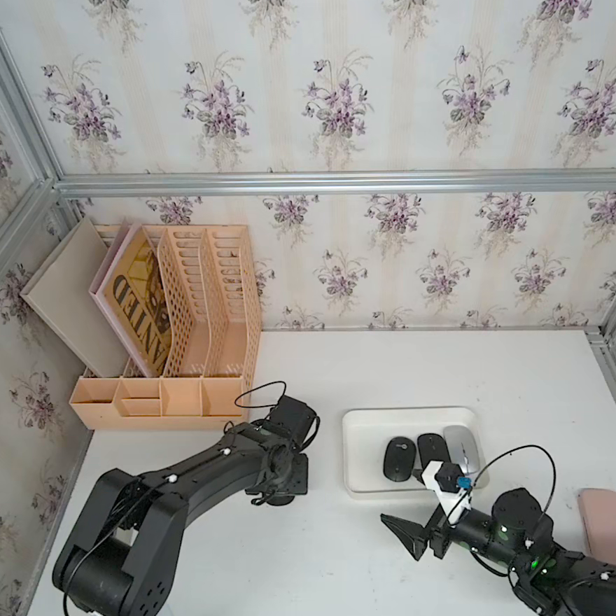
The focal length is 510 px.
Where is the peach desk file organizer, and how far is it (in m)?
(161, 325), 1.066 m
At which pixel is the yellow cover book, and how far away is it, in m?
(133, 292), 0.966 m
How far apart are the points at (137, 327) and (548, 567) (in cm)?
80.6
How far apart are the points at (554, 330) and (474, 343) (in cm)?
20.2
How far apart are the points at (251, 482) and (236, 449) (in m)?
0.05
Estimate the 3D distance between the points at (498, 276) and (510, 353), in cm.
18.3
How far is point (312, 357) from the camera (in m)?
1.18
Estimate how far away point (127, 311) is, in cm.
93.9
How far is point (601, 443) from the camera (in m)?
1.04
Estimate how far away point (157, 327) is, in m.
1.05
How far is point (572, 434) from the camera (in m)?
1.05
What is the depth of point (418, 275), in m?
1.17
